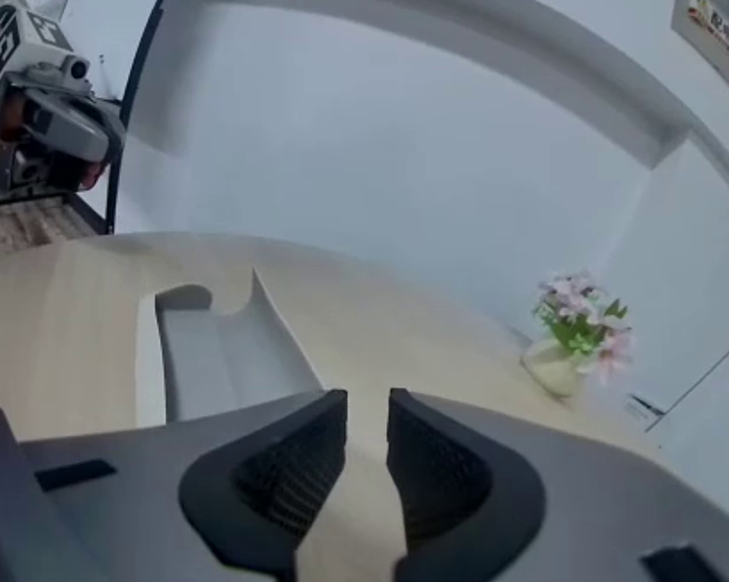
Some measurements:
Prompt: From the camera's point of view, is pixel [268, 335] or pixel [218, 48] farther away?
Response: Pixel [218, 48].

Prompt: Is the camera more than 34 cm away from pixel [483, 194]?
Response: Yes.

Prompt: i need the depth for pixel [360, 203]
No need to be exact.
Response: Roughly 80 cm.

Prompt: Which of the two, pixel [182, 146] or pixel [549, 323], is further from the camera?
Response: Pixel [182, 146].

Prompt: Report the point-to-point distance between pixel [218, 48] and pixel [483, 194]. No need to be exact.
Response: Roughly 110 cm.

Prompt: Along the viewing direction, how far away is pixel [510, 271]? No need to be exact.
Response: Roughly 77 cm.

